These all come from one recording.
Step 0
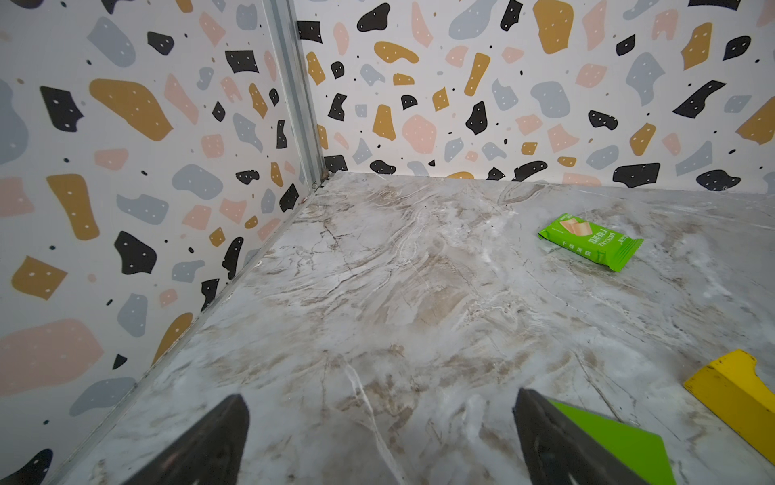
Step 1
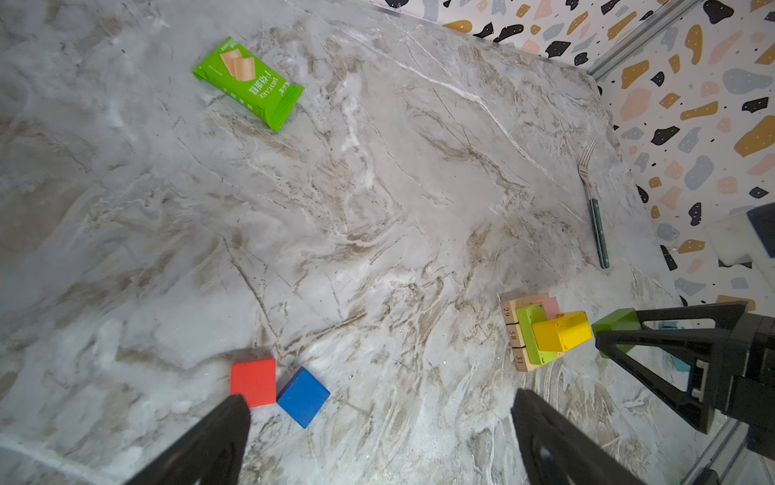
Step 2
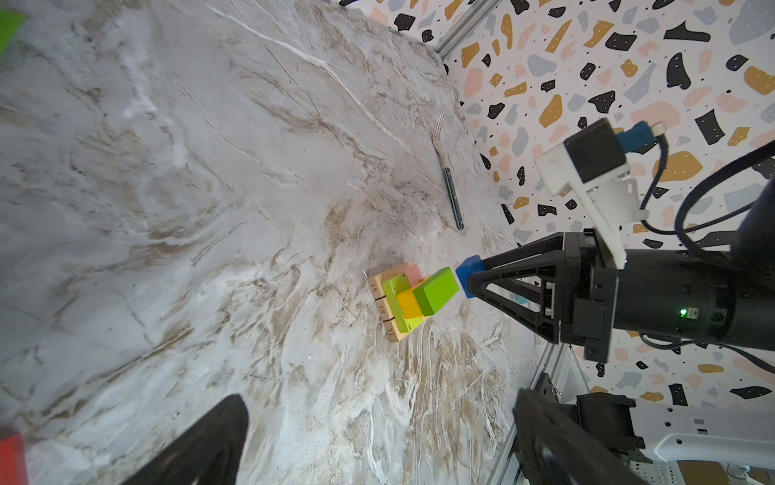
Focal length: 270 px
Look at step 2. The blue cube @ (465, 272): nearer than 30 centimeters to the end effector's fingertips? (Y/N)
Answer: Y
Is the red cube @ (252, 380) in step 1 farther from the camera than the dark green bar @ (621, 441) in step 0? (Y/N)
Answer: Y
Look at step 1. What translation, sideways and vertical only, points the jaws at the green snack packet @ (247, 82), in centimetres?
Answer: 12.3 centimeters left / 10.8 centimeters up
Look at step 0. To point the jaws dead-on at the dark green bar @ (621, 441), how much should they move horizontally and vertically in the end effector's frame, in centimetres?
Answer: 14.0 centimeters right / 7.3 centimeters down
